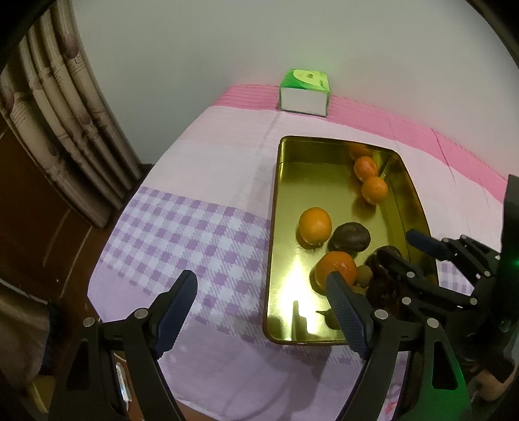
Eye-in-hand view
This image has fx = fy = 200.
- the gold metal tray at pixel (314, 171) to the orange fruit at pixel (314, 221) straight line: 10.1 centimeters
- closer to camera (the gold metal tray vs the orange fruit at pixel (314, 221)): The orange fruit
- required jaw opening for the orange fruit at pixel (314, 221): 3.5 centimeters
